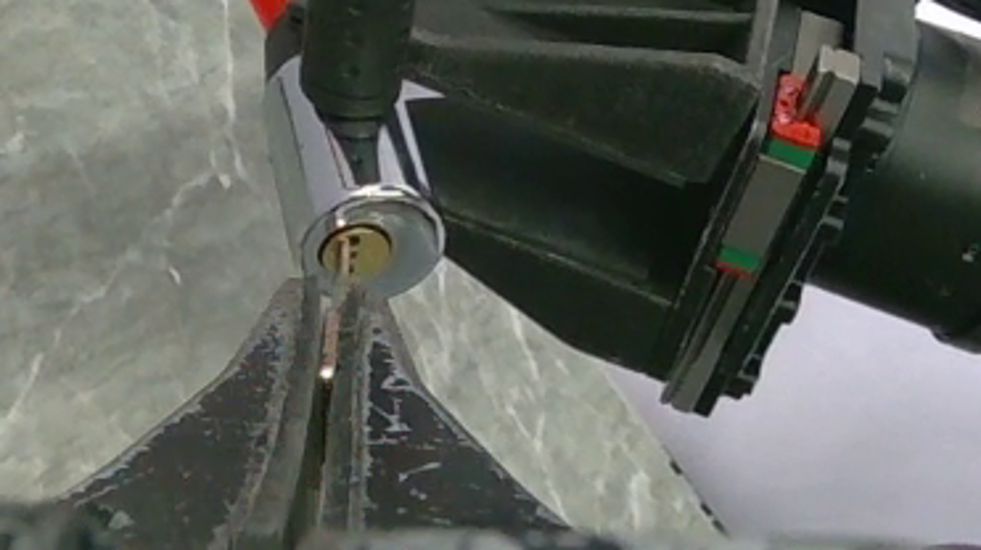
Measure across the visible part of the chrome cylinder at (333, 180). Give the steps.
Real size ≈ 2.3 cm
Opposite edges: (280, 198), (416, 153)
Size in pixels = √((416 - 280)² + (198 - 153)²) = 143 px
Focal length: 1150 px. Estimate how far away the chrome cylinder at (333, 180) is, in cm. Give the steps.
Distance = focal length · real size / size in pixels = 1150 · 2.3 / 143 = 18.5 cm
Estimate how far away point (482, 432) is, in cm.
55.5
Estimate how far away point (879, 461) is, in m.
0.650
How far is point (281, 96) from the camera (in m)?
0.191
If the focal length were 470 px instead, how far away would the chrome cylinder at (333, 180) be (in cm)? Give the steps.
Distance = focal length · real size / size in pixels = 470 · 2.3 / 143 = 7.6 cm
